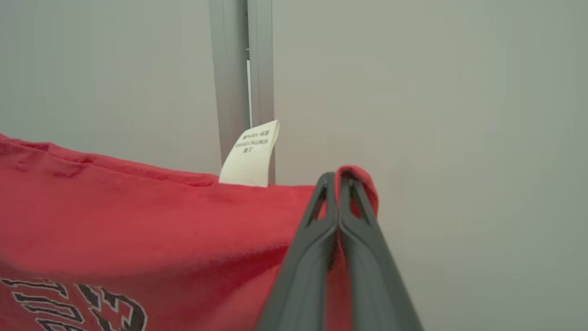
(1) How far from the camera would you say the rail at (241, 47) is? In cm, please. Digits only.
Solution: 36.7
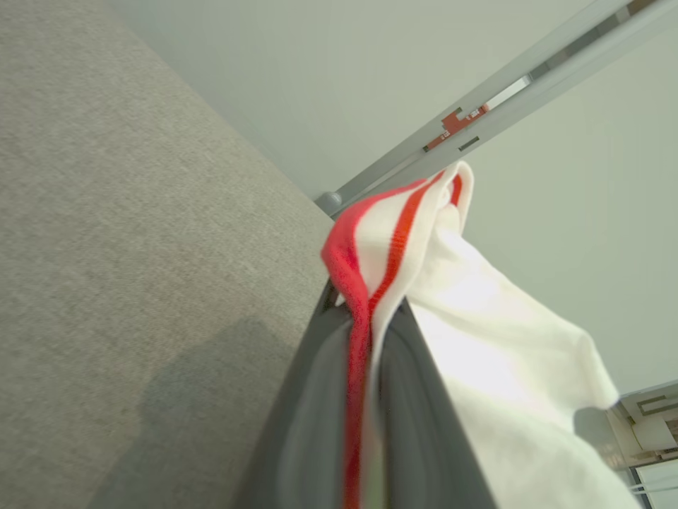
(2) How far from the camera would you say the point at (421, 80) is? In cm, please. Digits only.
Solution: 50.8
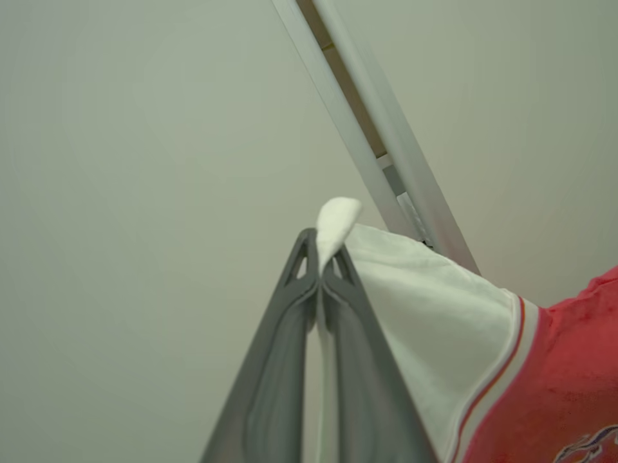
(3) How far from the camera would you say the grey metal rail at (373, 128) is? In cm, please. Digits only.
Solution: 39.4
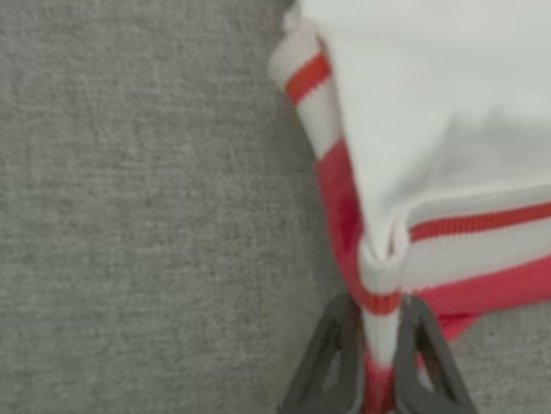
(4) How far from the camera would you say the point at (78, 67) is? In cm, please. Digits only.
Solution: 11.1
